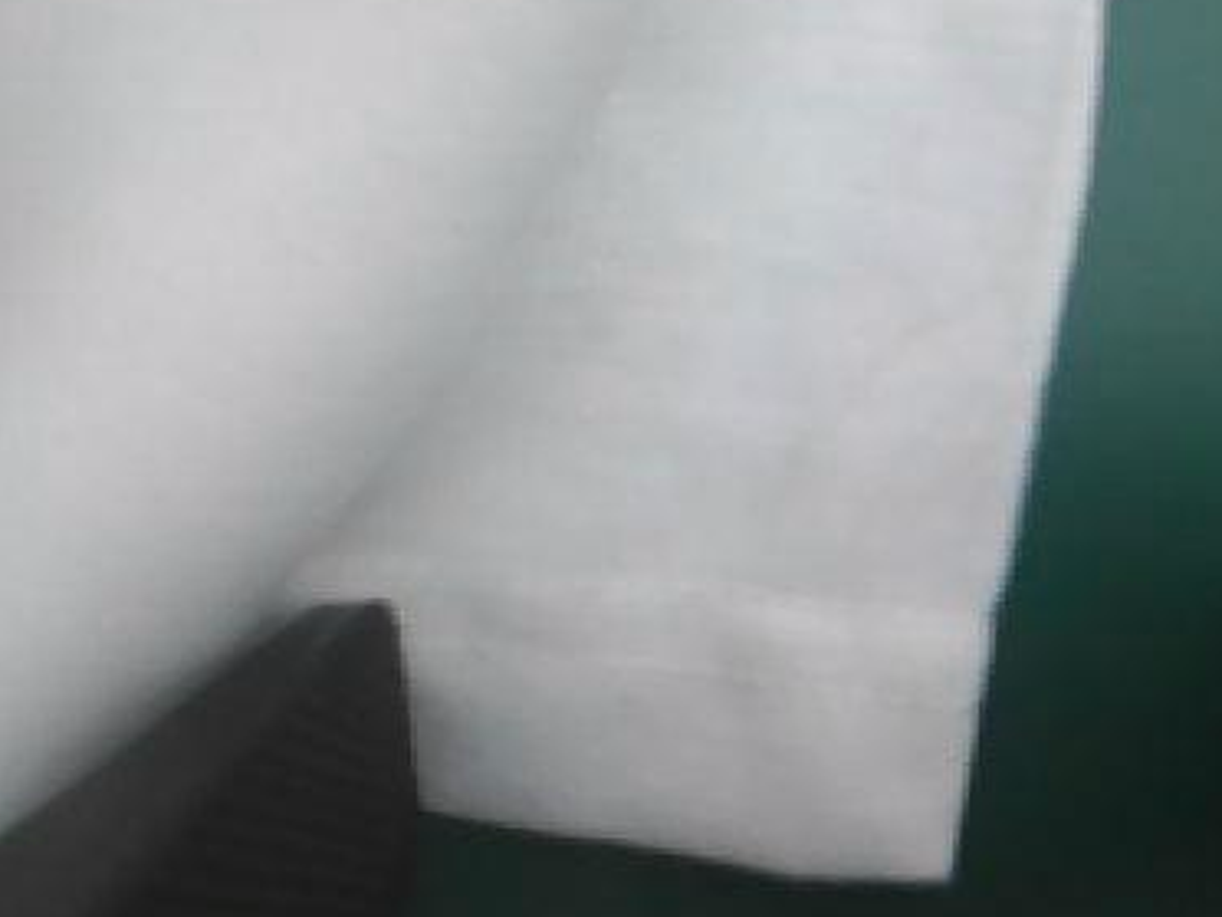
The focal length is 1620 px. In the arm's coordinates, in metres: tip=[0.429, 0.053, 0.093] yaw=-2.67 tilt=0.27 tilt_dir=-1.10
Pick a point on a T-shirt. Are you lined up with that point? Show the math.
T-shirt: pixel (704, 731)
Spot straight below the gripper: (851, 695)
Offset right in the image ≈ -0.012 m
Offset up in the image ≈ -0.003 m
Image right, in the arm's axes = (cos(yaw), sin(yaw)) = (cos(-2.67), sin(-2.67)) = (-0.891, -0.454)
Image up, in the arm's axes = (-sin(yaw), cos(yaw)) = (0.454, -0.891)
Move = offset right * image right + offset up * image up = -0.012 * (-0.891, -0.454) + (-0.003) * (0.454, -0.891) = (0.009, 0.008) m
Goal = tip + move = (0.429, 0.053) + (0.009, 0.008) = (0.438, 0.061) m
Length of the move = sqrt(0.009^2 + 0.008^2) = 0.012 m
Lined up (within 0.02 m)? 0.012 < 0.02, so yes
